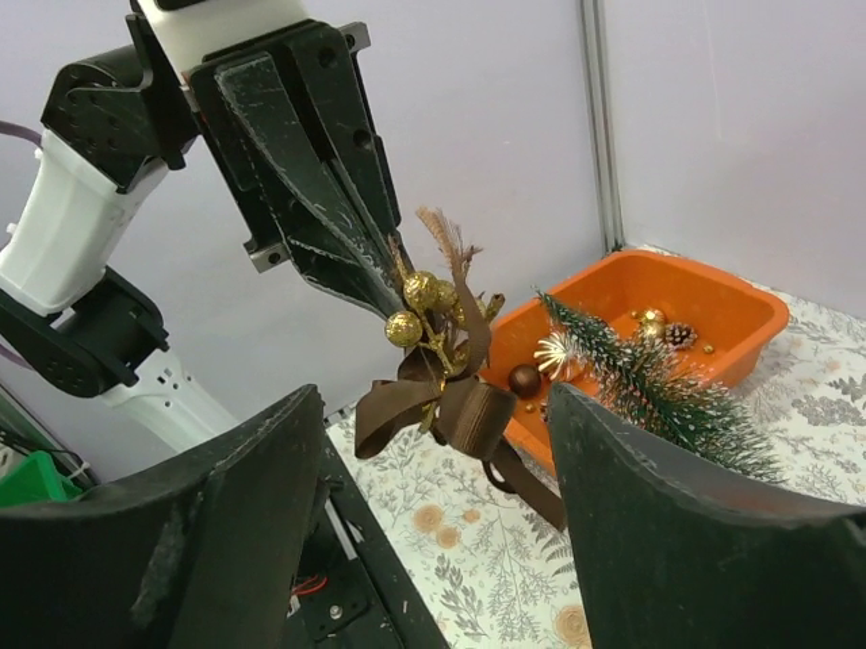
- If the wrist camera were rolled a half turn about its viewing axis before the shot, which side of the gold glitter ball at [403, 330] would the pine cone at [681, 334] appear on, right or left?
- left
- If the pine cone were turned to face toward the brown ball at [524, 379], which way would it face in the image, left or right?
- left
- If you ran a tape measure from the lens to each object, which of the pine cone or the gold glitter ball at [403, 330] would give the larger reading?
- the pine cone
